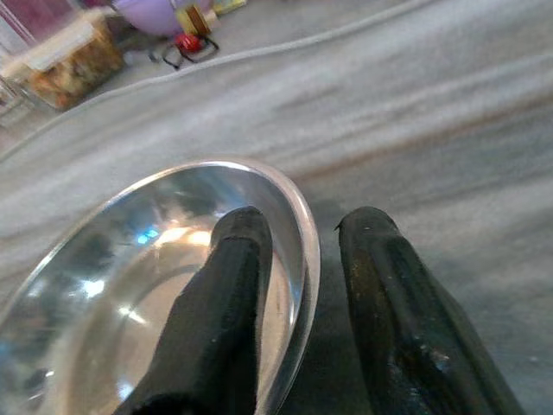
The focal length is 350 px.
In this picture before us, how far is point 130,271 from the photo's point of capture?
180 mm

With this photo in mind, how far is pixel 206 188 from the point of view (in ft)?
0.566

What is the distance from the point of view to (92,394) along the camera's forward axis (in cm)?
14.7

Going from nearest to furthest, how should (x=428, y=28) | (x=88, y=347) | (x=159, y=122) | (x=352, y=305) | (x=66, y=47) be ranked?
(x=352, y=305), (x=88, y=347), (x=428, y=28), (x=159, y=122), (x=66, y=47)

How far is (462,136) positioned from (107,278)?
7.04 inches

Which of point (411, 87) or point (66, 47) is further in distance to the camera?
point (66, 47)

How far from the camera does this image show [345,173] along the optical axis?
157mm

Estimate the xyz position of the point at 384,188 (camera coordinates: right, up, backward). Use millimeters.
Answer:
(44, 6, -142)

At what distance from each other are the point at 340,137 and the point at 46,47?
1.249ft

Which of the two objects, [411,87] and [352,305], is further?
[411,87]

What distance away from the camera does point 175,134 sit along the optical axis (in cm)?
25.8

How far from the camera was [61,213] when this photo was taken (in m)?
0.249

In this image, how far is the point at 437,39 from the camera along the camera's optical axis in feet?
0.654

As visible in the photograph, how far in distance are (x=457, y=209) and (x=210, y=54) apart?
0.295 metres

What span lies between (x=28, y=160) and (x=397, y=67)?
1.209 ft

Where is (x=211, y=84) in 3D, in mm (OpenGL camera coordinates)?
(-54, 99, -295)

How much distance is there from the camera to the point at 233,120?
0.773 feet

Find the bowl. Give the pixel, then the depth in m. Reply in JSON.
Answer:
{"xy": [130, 285], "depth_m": 0.176}
